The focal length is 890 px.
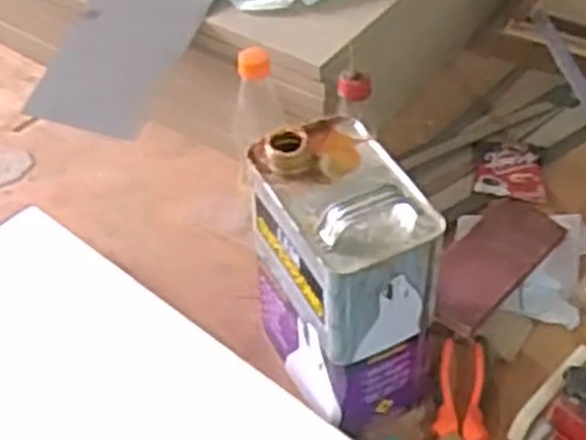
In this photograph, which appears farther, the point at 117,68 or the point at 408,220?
the point at 117,68

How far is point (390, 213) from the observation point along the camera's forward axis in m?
0.70

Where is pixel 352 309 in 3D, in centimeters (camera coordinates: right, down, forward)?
(4.6, 6.9, 68.9)

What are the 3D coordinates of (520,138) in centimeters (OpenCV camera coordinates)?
(28.4, -10.2, 109.1)

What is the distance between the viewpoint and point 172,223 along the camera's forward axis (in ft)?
3.31

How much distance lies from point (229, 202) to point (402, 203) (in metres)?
0.35

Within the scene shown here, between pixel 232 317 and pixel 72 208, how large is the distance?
0.772ft

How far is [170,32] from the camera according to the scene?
978 millimetres

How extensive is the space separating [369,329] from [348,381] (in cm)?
6.7

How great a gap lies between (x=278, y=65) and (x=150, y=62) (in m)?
0.16

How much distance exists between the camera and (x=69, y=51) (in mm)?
963

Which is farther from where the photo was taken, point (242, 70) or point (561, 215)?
point (561, 215)

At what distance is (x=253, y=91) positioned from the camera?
0.94 m

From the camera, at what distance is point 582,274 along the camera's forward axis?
0.93 meters

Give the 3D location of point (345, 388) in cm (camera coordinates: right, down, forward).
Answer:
(4.4, 14.4, 75.4)

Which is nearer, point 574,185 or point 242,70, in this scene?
point 242,70

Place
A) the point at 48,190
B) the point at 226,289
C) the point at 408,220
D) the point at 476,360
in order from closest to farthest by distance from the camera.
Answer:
the point at 408,220 < the point at 476,360 < the point at 226,289 < the point at 48,190

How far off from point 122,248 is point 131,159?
127 millimetres

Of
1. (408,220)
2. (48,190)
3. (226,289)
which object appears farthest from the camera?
(48,190)

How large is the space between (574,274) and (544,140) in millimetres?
218

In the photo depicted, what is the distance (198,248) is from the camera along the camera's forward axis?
0.98 m

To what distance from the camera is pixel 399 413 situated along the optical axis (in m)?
0.82

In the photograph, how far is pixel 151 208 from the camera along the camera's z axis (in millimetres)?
1017
